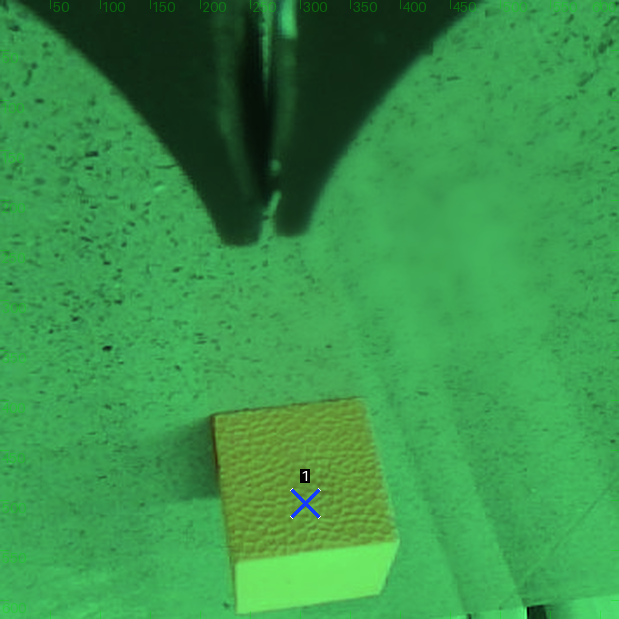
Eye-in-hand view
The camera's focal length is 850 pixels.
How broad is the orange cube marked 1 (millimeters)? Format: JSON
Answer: {"answer_mm": 60}
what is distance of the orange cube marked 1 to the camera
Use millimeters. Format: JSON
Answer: {"answer_mm": 305}
